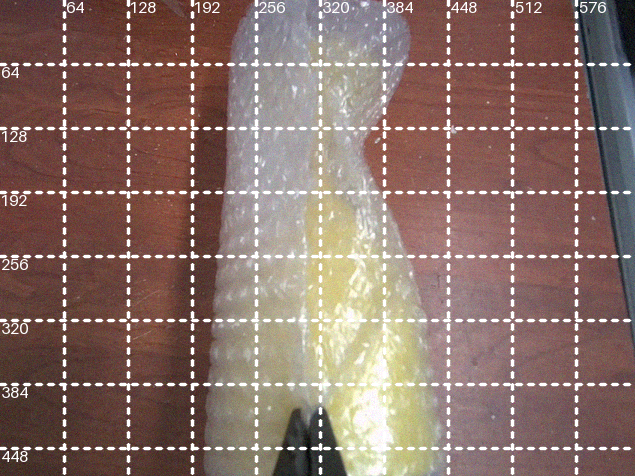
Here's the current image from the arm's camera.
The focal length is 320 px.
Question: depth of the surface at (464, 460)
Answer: 16.7 cm

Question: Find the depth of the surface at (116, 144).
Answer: 20.8 cm

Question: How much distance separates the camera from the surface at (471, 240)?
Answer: 20.0 cm

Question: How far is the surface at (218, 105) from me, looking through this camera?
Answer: 21.9 cm

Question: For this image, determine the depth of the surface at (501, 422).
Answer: 17.3 cm

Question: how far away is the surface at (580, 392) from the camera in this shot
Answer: 17.9 cm

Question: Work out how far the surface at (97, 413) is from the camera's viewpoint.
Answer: 16.5 cm

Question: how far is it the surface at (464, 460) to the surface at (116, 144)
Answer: 27.2 cm

